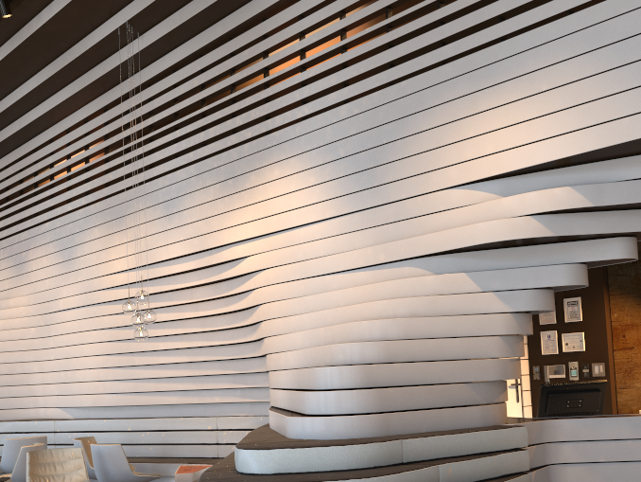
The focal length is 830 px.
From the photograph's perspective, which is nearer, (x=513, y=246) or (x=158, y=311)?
(x=513, y=246)

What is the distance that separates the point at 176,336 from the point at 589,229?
19.0 feet

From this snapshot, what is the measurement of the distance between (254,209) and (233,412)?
290cm

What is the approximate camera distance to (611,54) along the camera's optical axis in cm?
614

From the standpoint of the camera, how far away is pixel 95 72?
11151 mm

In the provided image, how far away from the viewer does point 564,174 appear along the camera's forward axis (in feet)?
21.6

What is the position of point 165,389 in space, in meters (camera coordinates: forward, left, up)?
(10.80, 2.04, -1.96)

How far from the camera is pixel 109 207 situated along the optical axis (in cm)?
1135

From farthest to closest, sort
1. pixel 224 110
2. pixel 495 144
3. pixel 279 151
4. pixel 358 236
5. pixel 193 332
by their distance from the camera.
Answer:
1. pixel 193 332
2. pixel 224 110
3. pixel 279 151
4. pixel 358 236
5. pixel 495 144

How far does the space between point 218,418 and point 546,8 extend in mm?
6328

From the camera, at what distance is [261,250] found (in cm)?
891

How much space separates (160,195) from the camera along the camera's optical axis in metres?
10.4

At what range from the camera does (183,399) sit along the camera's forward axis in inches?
421

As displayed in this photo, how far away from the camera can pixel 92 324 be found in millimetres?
11573

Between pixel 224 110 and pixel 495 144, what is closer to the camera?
pixel 495 144

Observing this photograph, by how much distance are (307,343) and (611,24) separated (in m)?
3.61

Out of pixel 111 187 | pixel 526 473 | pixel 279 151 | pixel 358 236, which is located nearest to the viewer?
pixel 526 473

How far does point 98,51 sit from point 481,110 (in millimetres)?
5759

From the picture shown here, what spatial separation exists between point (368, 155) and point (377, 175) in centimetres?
23

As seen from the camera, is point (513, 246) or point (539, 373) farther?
point (539, 373)

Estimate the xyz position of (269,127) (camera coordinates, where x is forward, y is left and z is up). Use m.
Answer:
(8.90, 0.54, 1.18)

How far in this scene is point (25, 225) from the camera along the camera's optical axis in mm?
13358

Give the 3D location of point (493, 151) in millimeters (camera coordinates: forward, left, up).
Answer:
(6806, -1367, 696)
